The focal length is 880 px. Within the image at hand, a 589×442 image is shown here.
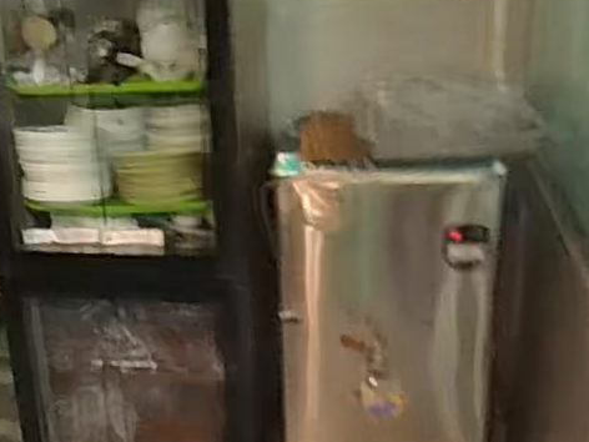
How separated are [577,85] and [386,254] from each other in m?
0.963

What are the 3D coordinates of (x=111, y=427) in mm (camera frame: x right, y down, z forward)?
(-369, 417, 1733)

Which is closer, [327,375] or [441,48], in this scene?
[441,48]

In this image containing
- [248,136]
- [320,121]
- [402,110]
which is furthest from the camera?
[248,136]

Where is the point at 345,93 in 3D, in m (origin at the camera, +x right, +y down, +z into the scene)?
(0.101, -0.264, 1.878)

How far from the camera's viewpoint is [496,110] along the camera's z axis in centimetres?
147.8

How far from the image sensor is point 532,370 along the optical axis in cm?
179.5

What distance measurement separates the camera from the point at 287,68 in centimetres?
186.9

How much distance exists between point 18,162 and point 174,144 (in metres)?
0.300

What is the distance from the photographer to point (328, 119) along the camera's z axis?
5.575ft

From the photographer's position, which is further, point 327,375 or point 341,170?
point 327,375

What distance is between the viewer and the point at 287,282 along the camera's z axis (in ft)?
5.302

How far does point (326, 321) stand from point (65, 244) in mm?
651

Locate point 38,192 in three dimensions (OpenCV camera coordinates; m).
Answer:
(-0.489, -0.054, 1.646)

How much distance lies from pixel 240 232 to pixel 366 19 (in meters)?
0.540

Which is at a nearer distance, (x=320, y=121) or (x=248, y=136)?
(x=320, y=121)

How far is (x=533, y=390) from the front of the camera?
1779mm

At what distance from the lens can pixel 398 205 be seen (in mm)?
2557

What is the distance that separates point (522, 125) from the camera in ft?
4.837

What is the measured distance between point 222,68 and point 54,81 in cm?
34.9

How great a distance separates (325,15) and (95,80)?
53.8cm

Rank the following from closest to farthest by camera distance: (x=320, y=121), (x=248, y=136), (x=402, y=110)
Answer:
(x=402, y=110) → (x=320, y=121) → (x=248, y=136)

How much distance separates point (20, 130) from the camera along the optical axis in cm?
162.1
